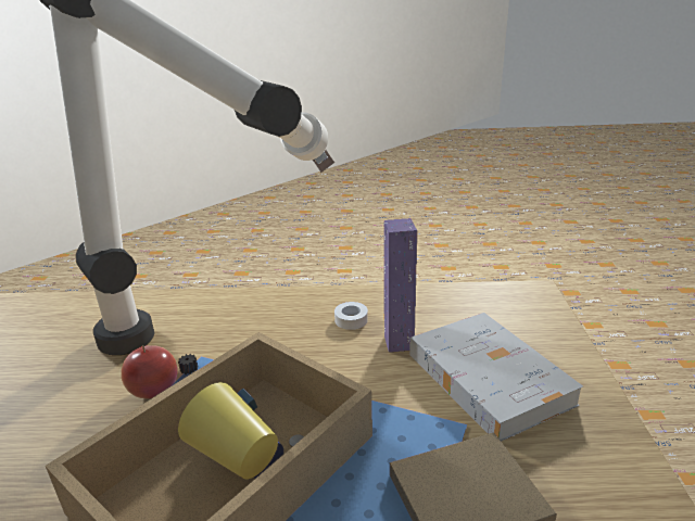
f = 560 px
The book near 494,375 lies at a distance from the box near 400,282 of about 18.0 centimetres.
The gear near 188,364 is at a depth of 81.5 centimetres.
The depth of the box near 400,282 is 80.0 centimetres.
Judging by eye, the surface at 526,403 is 70.1 centimetres from the camera.
Measured from the camera, the book near 494,375 is 75.1 centimetres away.
From the surface at 391,223 to the gear near 188,364 it is 36.0 centimetres.
Measured from the camera, the surface at 656,346 sits behind the surface at 391,223 by 134.7 centimetres.
When the surface at 139,337 and the surface at 49,519 are compared by camera distance, the farther is the surface at 139,337.
